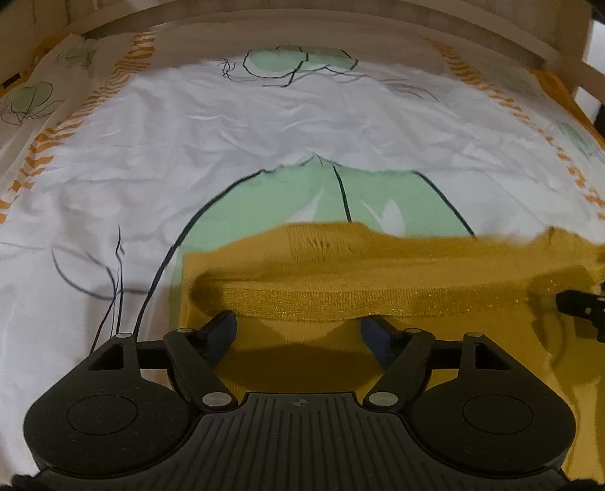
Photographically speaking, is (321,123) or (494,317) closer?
(494,317)

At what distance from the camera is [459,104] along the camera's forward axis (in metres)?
0.346

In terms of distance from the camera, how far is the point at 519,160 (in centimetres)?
25.0

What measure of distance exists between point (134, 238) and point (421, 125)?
0.304m

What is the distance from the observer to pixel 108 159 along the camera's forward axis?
0.243m

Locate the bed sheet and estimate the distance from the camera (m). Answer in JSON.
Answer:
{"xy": [227, 132], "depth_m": 0.262}

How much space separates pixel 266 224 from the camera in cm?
18.6

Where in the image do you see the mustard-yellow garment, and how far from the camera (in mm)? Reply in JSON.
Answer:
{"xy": [377, 272], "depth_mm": 150}

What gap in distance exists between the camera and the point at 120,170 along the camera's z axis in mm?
231

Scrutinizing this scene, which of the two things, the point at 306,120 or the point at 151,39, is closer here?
the point at 306,120

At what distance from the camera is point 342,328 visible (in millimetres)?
137

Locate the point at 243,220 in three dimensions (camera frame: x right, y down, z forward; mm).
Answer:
(-37, -22, 187)

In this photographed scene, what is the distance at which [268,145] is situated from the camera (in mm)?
248

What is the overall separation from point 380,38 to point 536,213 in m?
0.607

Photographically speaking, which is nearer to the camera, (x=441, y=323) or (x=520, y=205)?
(x=441, y=323)

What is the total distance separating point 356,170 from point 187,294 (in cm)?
15.0

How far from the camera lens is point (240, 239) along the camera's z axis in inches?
7.06

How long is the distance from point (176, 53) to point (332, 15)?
0.437 m

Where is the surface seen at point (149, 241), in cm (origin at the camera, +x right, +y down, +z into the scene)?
(-10.4, -0.8, 17.7)
